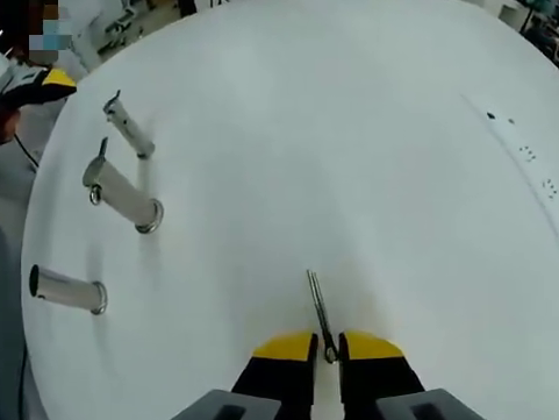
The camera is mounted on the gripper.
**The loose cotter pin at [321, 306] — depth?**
Approx. 12.5 centimeters

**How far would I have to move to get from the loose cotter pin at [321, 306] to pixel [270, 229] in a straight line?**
Approx. 5.4 centimeters

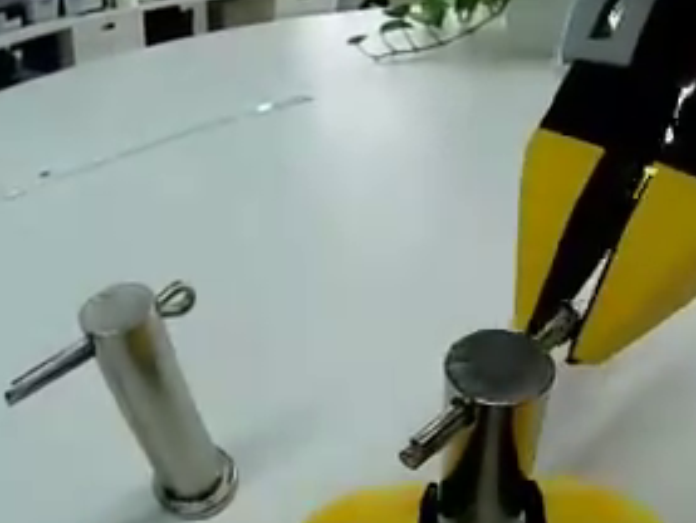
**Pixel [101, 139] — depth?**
Approx. 42.9 centimeters

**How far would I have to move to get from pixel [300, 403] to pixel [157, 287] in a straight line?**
Approx. 10.1 centimeters

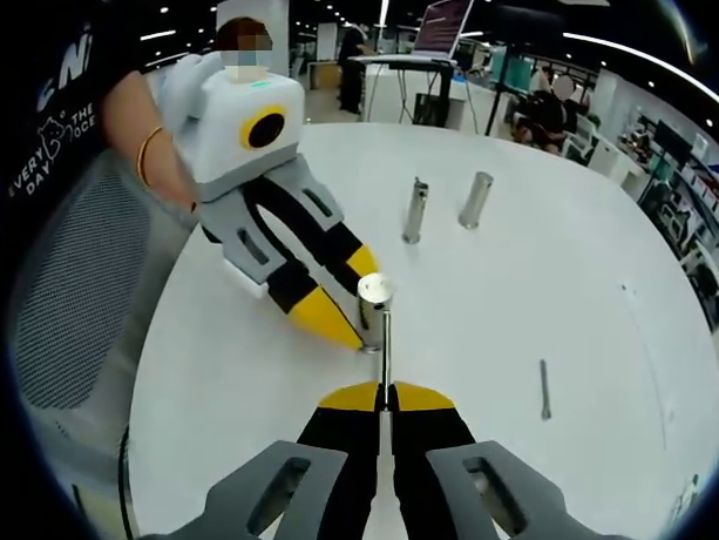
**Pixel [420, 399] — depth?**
Approx. 8.7 centimeters

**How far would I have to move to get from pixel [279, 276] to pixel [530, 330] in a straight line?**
Approx. 20.7 centimeters

